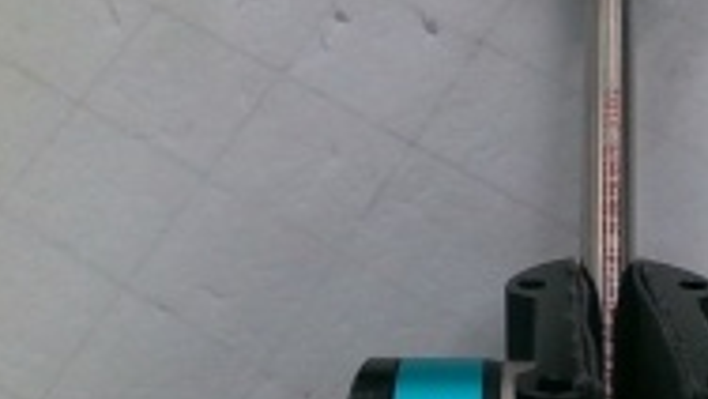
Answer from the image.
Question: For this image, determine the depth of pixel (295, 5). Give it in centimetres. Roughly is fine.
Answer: Pixel (295, 5) sits about 14 centimetres away.

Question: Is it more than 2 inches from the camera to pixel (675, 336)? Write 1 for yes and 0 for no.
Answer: 1

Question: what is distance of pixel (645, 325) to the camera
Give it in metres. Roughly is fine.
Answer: Looks like 0.08 metres.

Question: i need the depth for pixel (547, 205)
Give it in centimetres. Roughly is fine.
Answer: I'd say 12 centimetres.

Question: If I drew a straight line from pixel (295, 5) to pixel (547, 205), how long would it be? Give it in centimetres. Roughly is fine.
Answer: approx 5 centimetres

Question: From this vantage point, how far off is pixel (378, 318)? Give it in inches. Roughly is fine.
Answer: I'd say 5 inches.

